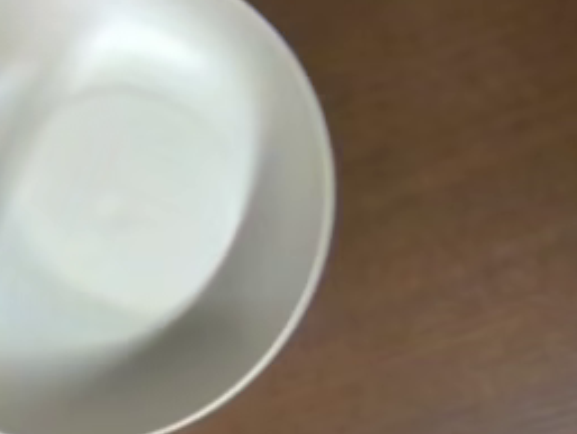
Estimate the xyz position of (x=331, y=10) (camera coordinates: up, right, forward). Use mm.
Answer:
(97, 20, 350)

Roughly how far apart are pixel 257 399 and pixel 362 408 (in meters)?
0.047

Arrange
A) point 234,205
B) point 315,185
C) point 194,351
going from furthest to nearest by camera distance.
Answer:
point 234,205 > point 194,351 > point 315,185

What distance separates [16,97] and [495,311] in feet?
0.783

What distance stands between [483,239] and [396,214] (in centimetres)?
4.0

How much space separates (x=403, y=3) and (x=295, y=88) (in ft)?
0.292

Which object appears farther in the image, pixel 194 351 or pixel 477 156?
pixel 477 156

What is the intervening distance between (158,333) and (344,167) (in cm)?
11.4

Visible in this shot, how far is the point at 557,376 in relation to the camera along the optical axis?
0.318 meters

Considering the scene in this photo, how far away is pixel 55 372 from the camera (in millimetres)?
316

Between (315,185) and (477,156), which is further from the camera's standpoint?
(477,156)

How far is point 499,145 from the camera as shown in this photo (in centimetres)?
33.6

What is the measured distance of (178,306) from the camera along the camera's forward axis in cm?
33.0

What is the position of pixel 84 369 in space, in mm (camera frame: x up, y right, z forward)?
(-68, -91, 319)

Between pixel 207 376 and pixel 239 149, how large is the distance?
0.344 feet

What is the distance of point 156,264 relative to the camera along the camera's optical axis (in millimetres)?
333

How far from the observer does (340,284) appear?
12.96 inches

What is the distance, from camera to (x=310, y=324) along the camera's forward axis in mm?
327

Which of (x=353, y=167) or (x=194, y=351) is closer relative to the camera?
(x=194, y=351)

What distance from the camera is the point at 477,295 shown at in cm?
32.5

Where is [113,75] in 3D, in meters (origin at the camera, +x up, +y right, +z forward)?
(0.066, -0.082, 0.344)

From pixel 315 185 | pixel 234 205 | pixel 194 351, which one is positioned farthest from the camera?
pixel 234 205

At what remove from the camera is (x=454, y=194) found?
1.093 ft
